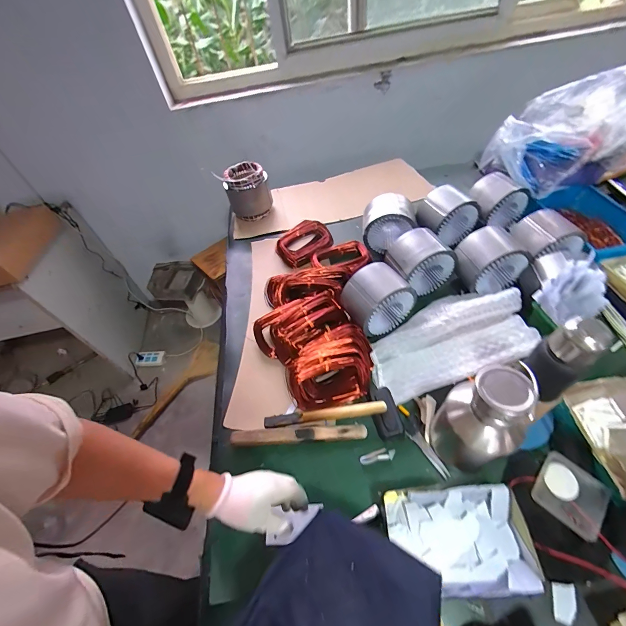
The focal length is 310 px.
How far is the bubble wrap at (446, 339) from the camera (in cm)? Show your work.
Edge pixels: (373, 377), (522, 319)
True size ~ 37.1 cm
Apparent size = sqrt((522 - 373)**2 + (377 - 319)**2) = 160 px
Distance from the camera = focal length * true size / apparent size = 310 * 37.1 / 160 = 71.9 cm
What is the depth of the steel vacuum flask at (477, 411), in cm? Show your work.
Edge pixels: (432, 419), (533, 419)
True size ~ 16.9 cm
Apparent size = 533 - 432 = 101 px
Distance from the camera = focal length * true size / apparent size = 310 * 16.9 / 101 = 51.9 cm
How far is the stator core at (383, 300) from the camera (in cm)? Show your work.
Edge pixels: (356, 271), (401, 325)
True size ~ 17.0 cm
Apparent size = sqrt((401 - 356)**2 + (325 - 271)**2) = 70 px
Distance from the camera = focal length * true size / apparent size = 310 * 17.0 / 70 = 75.3 cm
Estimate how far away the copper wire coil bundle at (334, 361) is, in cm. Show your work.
Edge pixels: (286, 367), (373, 367)
True size ~ 19.6 cm
Apparent size = 373 - 286 = 87 px
Distance from the camera = focal length * true size / apparent size = 310 * 19.6 / 87 = 69.8 cm
